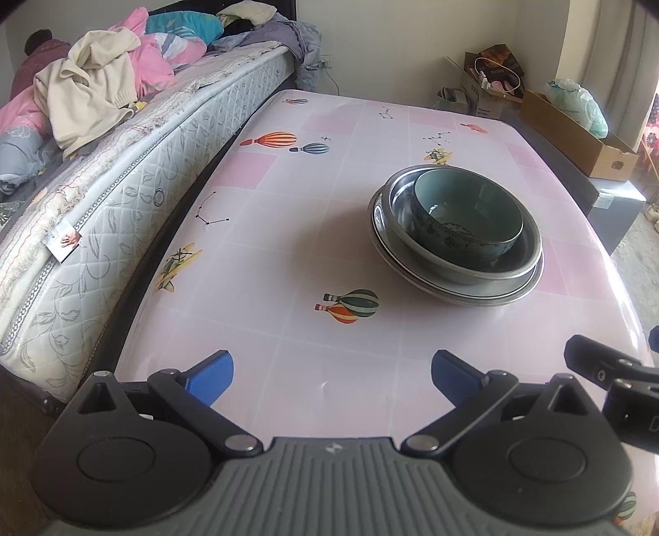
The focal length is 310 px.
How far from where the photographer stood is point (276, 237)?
340mm

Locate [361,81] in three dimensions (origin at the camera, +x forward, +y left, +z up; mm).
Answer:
(1637, -187, 1260)

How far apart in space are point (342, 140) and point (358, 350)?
0.383 metres

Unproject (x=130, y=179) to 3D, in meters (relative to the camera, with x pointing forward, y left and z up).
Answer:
(0.527, 0.430, 0.217)

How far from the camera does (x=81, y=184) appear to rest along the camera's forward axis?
0.381 meters

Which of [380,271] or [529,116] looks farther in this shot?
[529,116]

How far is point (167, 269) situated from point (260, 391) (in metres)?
0.183

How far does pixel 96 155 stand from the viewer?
1.369ft

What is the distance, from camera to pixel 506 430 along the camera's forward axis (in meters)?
0.055

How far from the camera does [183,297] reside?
28.8cm

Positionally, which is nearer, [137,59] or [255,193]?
[255,193]

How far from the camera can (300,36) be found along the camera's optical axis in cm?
122.1

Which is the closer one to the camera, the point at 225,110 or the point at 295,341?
the point at 295,341

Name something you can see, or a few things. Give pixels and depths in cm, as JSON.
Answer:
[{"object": "steel bowl", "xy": [526, 264], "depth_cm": 23.8}, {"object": "table", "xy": [288, 256], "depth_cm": 32.3}, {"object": "bed", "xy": [123, 173], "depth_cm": 49.9}, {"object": "teal ceramic bowl", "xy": [467, 220], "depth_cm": 31.3}, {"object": "steel plate", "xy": [412, 268], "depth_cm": 25.9}]

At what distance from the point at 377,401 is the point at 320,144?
0.417 meters

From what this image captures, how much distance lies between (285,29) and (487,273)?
1.661m

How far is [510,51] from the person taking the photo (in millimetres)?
1138

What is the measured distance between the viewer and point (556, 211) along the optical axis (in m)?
0.380
